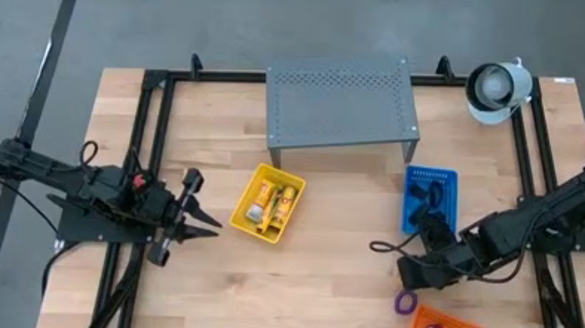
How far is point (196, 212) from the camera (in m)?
0.86
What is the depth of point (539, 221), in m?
0.73
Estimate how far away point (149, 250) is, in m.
0.81
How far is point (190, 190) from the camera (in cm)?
88.5
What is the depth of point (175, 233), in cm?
83.5
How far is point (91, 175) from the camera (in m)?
0.80
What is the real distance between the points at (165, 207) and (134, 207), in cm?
5.8
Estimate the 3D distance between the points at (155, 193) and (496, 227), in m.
0.57
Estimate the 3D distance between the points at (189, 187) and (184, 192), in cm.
1.7
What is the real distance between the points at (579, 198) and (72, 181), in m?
0.86
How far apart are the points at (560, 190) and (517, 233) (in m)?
0.10
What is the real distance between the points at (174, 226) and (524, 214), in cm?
58.9
